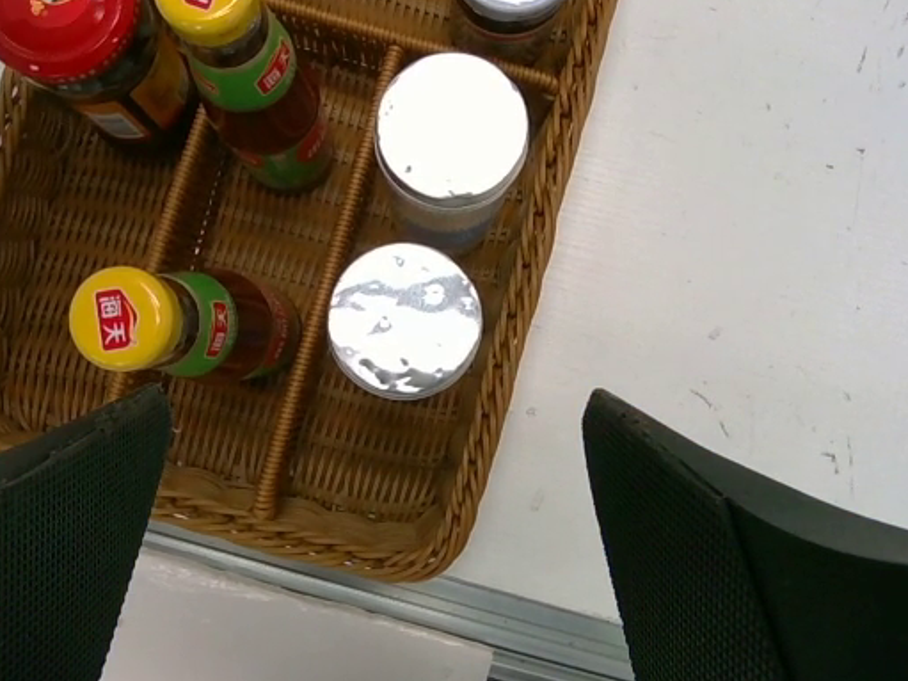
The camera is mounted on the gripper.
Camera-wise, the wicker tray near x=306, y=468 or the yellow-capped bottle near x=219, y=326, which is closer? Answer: yellow-capped bottle
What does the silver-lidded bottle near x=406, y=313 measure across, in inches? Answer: 2.2
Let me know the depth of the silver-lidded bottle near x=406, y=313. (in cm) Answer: 25.4
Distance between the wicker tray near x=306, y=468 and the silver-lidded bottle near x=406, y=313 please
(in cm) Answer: 18.0
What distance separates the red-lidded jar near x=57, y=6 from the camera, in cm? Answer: 27.3
